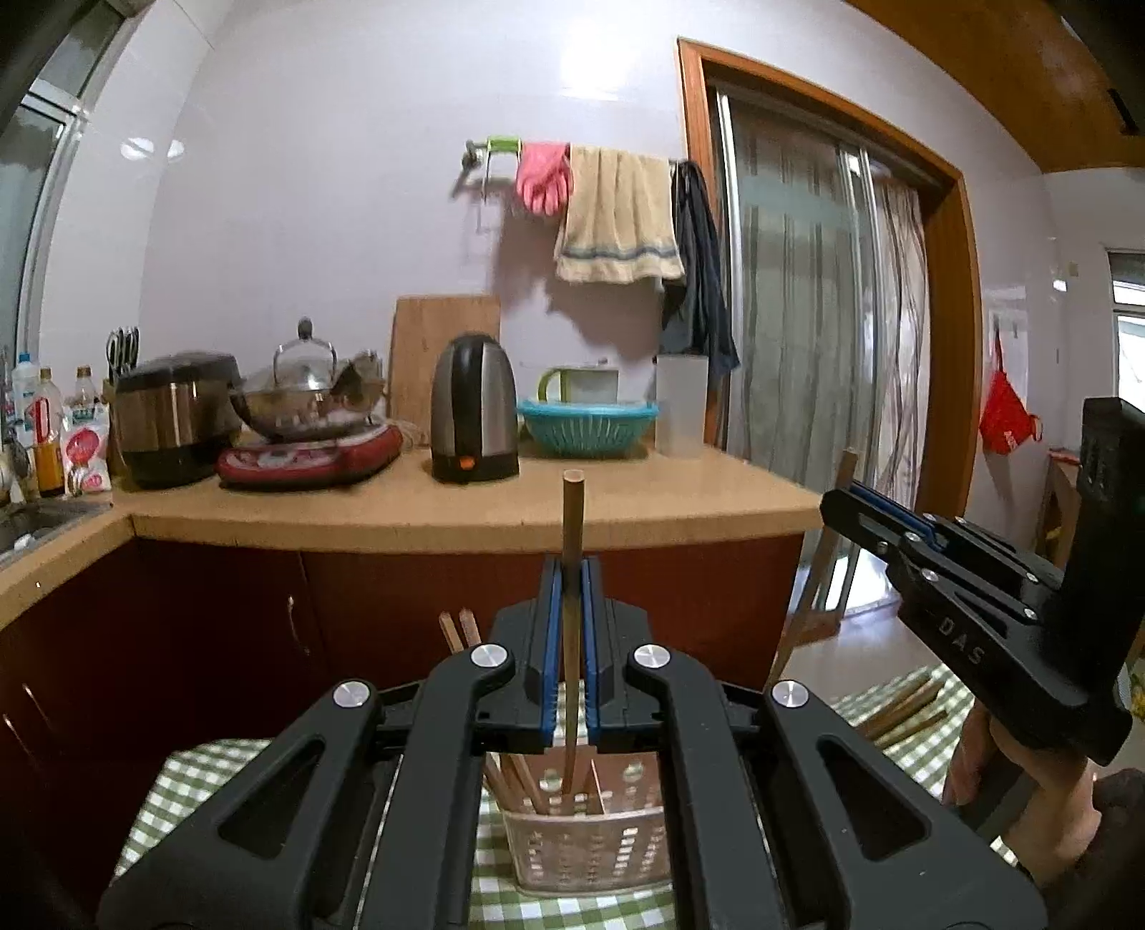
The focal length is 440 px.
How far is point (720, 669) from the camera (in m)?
0.647
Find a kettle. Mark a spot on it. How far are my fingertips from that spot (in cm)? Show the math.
Where the fingertips would meet: pixel (570, 576), depth ≈ 13.1 cm
Kettle: pixel (474, 392), depth ≈ 63.9 cm
Ahead = object depth - fingertip depth = 63.9 - 13.1 = 50.8 cm
Right of the fingertips ≈ -14.3 cm
Down from the fingertips ≈ -13.7 cm
Straight-line distance = √(ahead² + right² + down²) = √(50.8² + (-14.3)² + (-13.7)²) = 54.5 cm
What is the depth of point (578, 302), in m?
1.039
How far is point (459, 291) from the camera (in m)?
0.988
